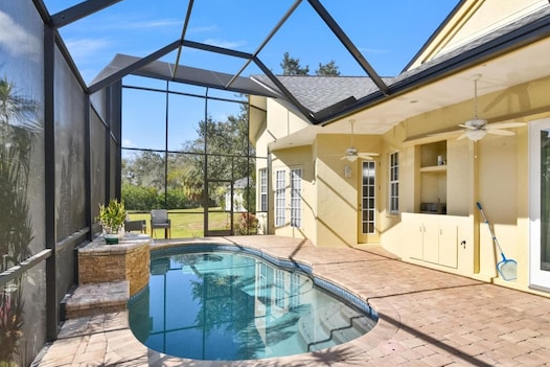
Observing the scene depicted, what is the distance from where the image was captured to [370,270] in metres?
6.98

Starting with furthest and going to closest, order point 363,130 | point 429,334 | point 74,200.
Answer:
point 363,130
point 74,200
point 429,334

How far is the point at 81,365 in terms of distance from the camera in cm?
334

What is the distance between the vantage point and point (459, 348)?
3.48 m

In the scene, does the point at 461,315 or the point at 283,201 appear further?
the point at 283,201

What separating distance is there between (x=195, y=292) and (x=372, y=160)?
18.7 feet

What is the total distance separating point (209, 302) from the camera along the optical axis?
20.7 feet

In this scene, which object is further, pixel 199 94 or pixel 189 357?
pixel 199 94

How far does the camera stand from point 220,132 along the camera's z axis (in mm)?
23906

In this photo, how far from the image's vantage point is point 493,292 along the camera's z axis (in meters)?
5.40

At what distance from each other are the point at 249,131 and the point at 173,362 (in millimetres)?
11764

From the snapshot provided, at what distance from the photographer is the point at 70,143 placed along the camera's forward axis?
5.38m

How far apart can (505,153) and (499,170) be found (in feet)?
1.05

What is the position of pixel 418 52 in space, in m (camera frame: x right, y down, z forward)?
(3.35, -3.04, 7.90)

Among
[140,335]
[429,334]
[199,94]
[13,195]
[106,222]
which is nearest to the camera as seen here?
[13,195]

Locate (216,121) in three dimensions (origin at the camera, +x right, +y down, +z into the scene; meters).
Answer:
(-3.97, -4.29, 24.39)

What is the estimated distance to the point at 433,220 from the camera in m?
7.02

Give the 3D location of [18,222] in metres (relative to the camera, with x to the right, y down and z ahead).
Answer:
(-2.11, 0.32, 3.02)

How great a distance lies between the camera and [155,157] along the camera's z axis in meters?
20.9

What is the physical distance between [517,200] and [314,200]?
5.68 meters

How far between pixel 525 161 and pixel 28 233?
6.57m

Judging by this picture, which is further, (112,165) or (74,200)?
(112,165)

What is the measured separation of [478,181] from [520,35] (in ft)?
9.93
